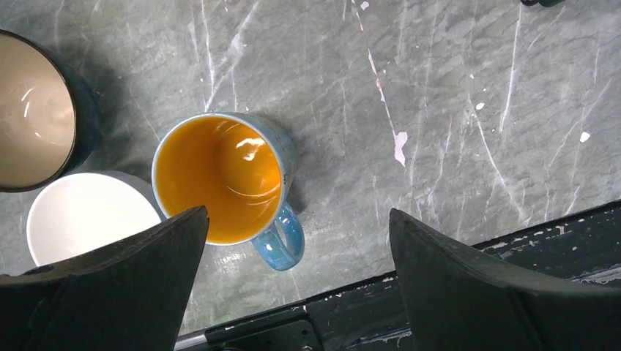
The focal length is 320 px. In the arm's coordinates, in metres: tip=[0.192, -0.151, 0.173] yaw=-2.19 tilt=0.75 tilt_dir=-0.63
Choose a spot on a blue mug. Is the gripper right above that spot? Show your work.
Blue mug: pixel (222, 167)
Going straight down, the gripper lands at: (302, 172)
Error right in the picture ≈ -0.076 m
Error up in the picture ≈ 0.005 m
Picture right, in the arm's axes = (cos(yaw), sin(yaw)) = (cos(-2.19), sin(-2.19)) = (-0.580, -0.814)
Picture up, in the arm's axes = (-sin(yaw), cos(yaw)) = (0.814, -0.580)
Move = error right × picture right + error up × picture up = -0.076 × (-0.580, -0.814) + 0.005 × (0.814, -0.580) = (0.048, 0.059) m
New position = tip + move = (0.192, -0.151) + (0.048, 0.059) = (0.240, -0.092) m
Length of the move = √(0.048² + 0.059²) = 0.076 m
Lined up (within 0.02 m)? 0.076 ≥ 0.02, so no
